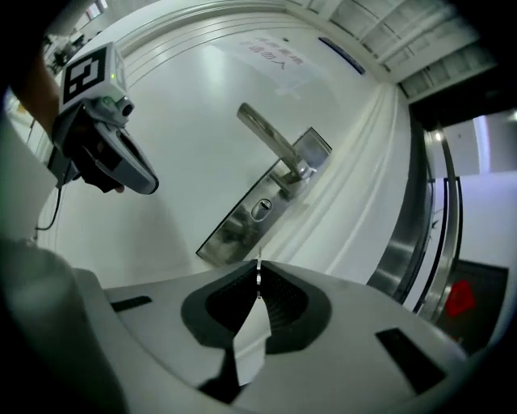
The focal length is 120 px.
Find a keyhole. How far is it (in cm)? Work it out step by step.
Position in the image: (261, 209)
Edge pixels: (253, 219), (269, 200)
Size in pixels = sqrt((269 - 253)^2 + (219 - 200)^2) = 25 px
Real size: about 4.2 cm
Distance = focal length * real size / size in pixels = 120 * 4.2 / 25 = 20.2 cm
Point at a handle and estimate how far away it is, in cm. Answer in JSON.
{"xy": [271, 144], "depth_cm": 15.2}
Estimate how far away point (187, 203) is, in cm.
19.2
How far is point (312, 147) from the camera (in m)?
0.225
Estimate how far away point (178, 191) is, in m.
0.189
